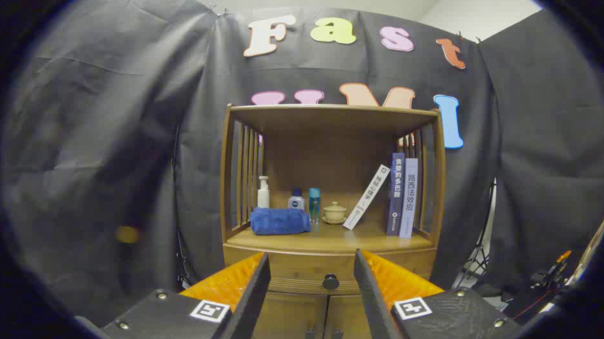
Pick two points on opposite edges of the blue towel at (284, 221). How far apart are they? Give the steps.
Real size ≈ 16.8 cm
Opposite edges: (250, 221), (309, 221)
Apparent size = 309 - 250 = 59 px
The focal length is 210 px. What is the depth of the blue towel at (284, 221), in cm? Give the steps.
Depth = focal length * real size / apparent size = 210 * 16.8 / 59 = 59.8 cm
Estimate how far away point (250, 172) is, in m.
0.673
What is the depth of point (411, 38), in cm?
86.2
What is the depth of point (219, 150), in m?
0.837
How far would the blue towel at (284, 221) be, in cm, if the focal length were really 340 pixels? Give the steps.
Depth = focal length * real size / apparent size = 340 * 16.8 / 59 = 96.8 cm
